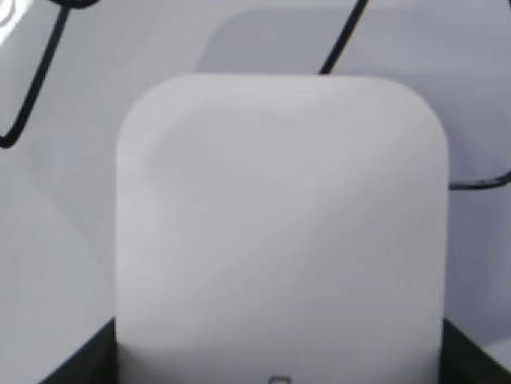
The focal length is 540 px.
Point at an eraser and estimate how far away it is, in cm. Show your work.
Pixel: (277, 245)
Endpoints: (117, 283), (443, 285)
Size in pixels = √((443 − 117)² + (285 − 283)²) = 326 px
Physical size ≈ 6.2 cm
Distance = focal length × physical size / size in pixels = 540 × 6.2 / 326 = 10.3 cm
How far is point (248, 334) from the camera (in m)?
0.102
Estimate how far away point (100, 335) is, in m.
0.104
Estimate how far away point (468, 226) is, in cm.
14.8
